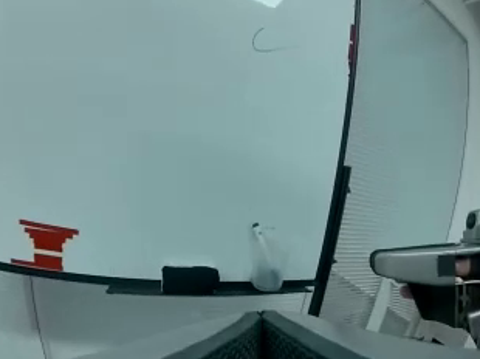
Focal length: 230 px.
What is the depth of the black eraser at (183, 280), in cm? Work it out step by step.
Physical span ≈ 12.0 cm
Edges: (161, 280), (219, 280)
Span in pixels = 219 - 161 = 58 px
Distance from the camera = focal length * physical span / span in pixels = 230 * 12.0 / 58 = 47.6 cm
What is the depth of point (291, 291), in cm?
56.4
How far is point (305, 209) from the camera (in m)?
0.575
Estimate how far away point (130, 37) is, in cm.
37.3
